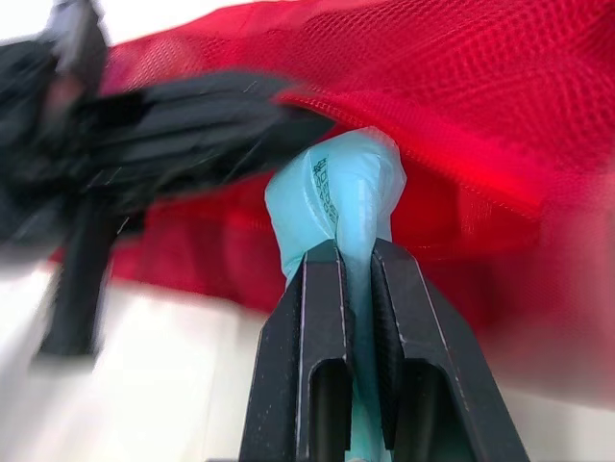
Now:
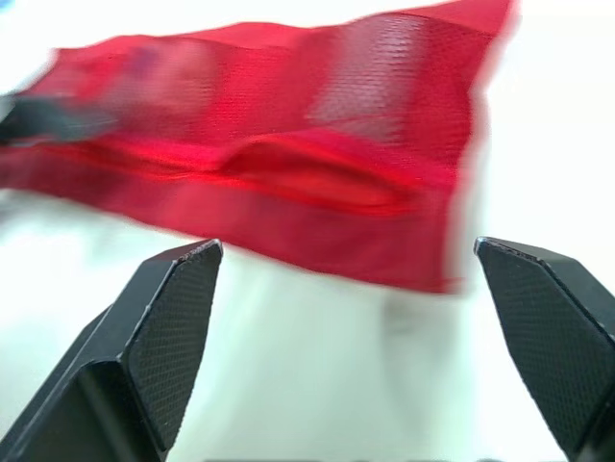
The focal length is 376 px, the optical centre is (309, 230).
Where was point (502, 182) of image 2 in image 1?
out of view
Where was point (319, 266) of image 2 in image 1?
hidden
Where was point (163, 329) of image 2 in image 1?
on the gripper
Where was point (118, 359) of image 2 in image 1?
on the gripper
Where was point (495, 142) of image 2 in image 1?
out of view
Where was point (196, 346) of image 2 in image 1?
on the gripper
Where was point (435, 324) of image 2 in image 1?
out of view
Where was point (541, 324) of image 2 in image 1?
on the gripper
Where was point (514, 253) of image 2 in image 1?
on the gripper
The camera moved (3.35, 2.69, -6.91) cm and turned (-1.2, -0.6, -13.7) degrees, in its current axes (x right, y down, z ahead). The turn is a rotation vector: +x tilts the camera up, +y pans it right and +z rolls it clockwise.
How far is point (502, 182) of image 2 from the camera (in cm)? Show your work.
In image 1: out of view, so can't triangulate
Depth by eye ~ 15.8 cm
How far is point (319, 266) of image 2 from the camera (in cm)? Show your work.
In image 1: hidden, so can't triangulate
Depth by eye ~ 16.7 cm
